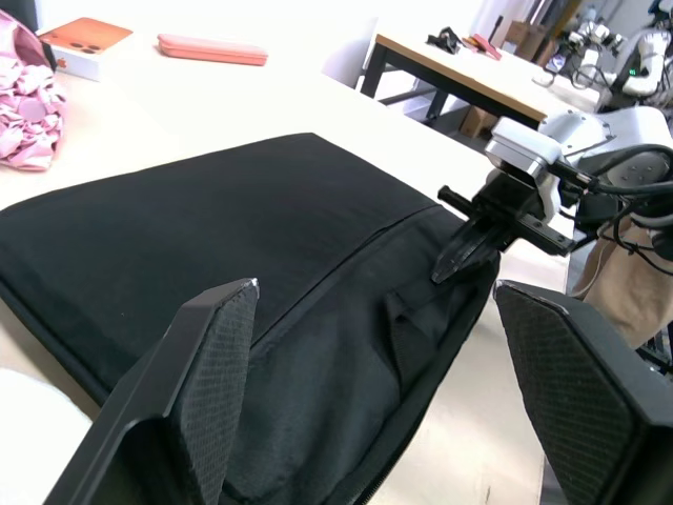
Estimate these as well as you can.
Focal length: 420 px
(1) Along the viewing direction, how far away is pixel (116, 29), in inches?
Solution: Its depth is about 25 inches.
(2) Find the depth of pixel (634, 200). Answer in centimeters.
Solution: Pixel (634, 200) sits about 35 centimeters away.
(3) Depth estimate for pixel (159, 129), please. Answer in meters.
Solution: 0.46 meters, roughly.
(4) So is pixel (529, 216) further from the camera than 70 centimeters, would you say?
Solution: no
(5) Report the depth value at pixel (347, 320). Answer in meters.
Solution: Maybe 0.28 meters.
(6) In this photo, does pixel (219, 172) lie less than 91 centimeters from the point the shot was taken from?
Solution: yes
